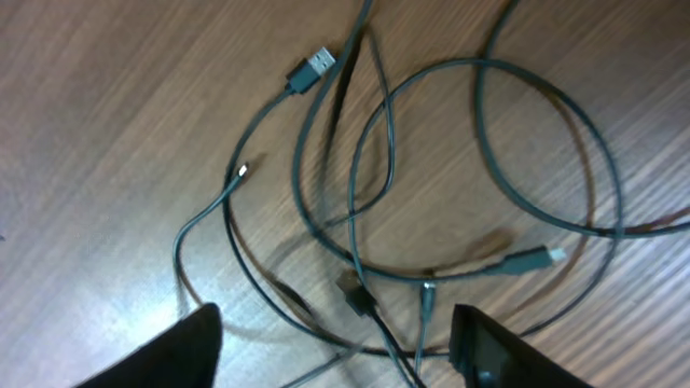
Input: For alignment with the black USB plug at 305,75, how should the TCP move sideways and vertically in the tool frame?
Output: Left by 2.3 cm, up by 4.7 cm
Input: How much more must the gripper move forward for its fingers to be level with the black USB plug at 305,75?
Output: 15.2 cm
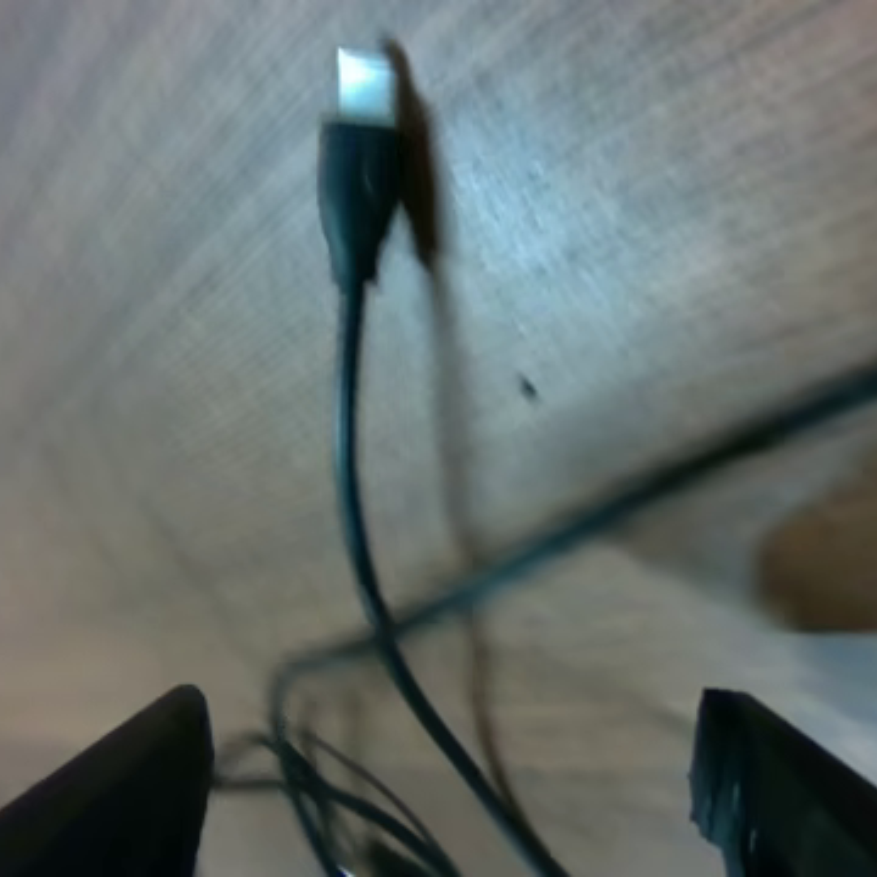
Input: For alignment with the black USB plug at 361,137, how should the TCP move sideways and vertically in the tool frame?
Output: Left by 1.3 cm, up by 6.4 cm
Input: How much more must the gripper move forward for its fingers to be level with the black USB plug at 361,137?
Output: 3.6 cm
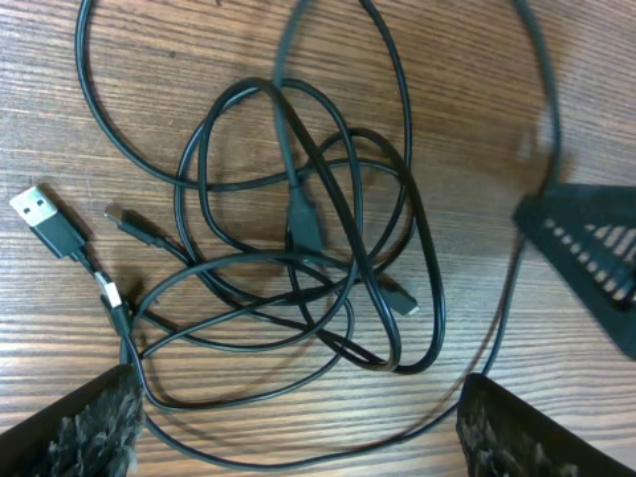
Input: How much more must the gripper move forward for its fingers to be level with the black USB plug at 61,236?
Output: 8.7 cm
